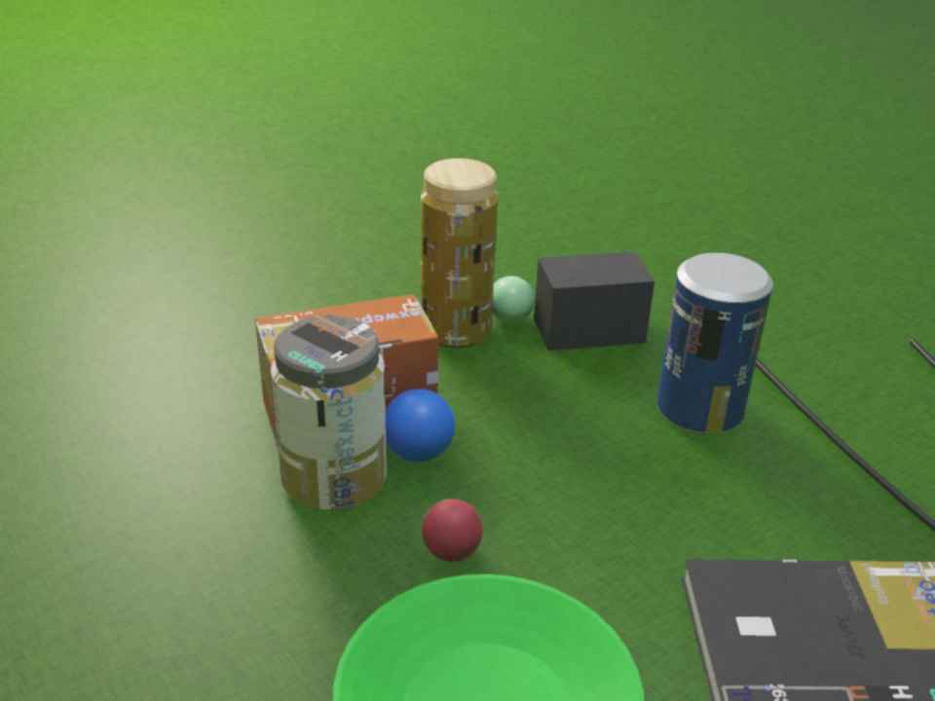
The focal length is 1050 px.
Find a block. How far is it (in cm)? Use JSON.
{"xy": [592, 300], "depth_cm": 84.7}
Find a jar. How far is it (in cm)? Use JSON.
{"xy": [459, 250], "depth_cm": 81.0}
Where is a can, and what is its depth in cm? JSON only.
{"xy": [713, 342], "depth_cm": 73.0}
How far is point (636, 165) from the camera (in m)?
1.190
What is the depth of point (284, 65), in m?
1.436
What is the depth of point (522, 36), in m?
1.576
